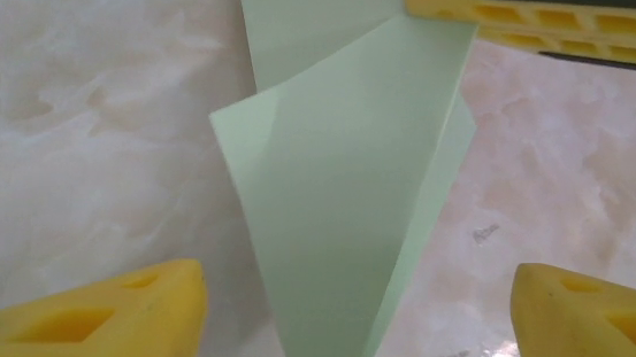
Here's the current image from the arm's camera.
Q: State the distance between the gripper fingertips and the pale mint-green square paper sheet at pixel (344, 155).
a: 2cm
b: 3cm
A: b
